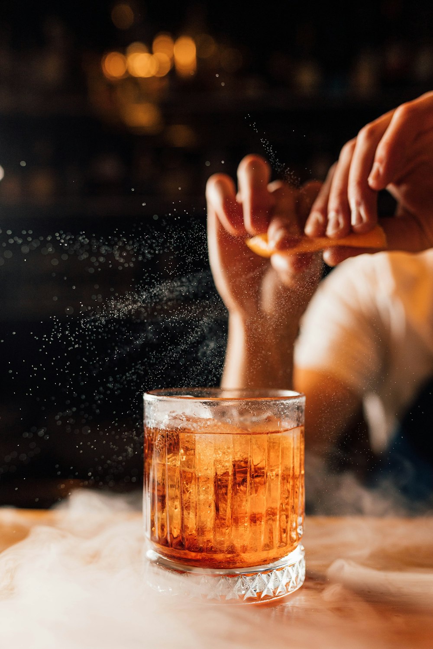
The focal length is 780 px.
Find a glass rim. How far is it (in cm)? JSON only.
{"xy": [216, 391], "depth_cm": 43.5}
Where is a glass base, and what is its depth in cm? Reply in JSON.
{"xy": [227, 579], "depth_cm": 37.2}
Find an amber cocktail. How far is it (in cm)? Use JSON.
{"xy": [226, 489], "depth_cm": 37.8}
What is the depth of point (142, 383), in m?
0.453
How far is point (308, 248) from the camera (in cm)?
46.4
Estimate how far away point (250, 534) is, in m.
0.376
